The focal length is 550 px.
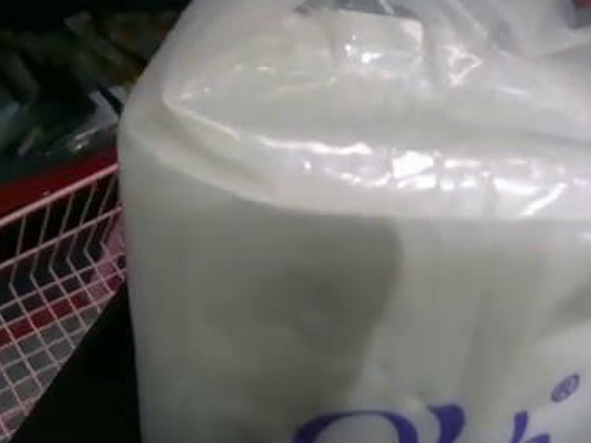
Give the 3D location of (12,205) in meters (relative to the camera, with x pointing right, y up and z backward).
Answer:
(-0.422, 0.023, -0.822)

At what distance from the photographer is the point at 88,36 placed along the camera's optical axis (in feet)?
3.180

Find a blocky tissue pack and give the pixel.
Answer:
(397, 252)

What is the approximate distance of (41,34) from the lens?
0.938 m

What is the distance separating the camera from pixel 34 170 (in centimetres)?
84.6

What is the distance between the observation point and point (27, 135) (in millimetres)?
839

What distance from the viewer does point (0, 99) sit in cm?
82.1

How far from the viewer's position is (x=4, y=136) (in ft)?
2.684

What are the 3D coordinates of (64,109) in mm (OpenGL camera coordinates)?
(-360, 174, -863)

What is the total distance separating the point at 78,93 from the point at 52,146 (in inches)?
3.88

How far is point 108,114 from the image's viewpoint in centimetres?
89.4

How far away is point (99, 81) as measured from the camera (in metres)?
0.932
